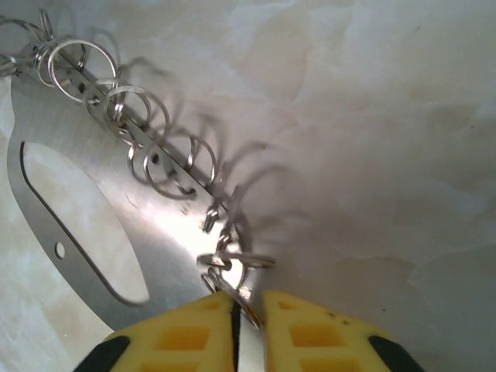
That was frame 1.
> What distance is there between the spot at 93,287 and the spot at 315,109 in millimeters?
117
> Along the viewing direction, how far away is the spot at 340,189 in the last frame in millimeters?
84
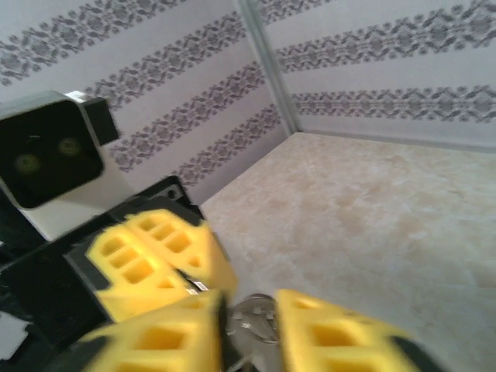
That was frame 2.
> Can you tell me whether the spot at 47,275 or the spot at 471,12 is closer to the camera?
spot at 47,275
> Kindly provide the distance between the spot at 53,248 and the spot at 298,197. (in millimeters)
550
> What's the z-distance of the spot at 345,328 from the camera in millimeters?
69
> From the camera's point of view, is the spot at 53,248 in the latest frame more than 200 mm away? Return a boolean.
false
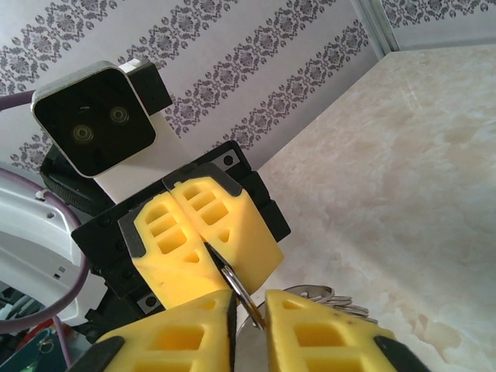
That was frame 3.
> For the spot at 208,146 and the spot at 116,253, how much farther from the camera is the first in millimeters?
577
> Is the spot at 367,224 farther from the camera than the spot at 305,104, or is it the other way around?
spot at 305,104
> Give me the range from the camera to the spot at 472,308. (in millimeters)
269
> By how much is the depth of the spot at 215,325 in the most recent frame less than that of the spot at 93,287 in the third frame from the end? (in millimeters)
63
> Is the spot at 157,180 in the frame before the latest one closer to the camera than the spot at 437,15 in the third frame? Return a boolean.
false
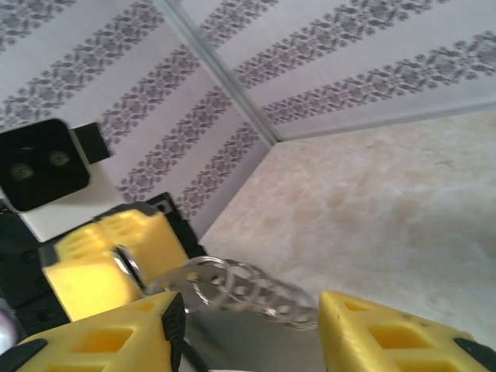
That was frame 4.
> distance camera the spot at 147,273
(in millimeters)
110
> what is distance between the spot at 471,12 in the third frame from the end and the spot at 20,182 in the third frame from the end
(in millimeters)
610
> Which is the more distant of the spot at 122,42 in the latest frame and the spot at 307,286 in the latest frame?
spot at 122,42 in the latest frame
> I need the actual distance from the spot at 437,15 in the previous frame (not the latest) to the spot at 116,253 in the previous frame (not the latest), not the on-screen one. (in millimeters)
734
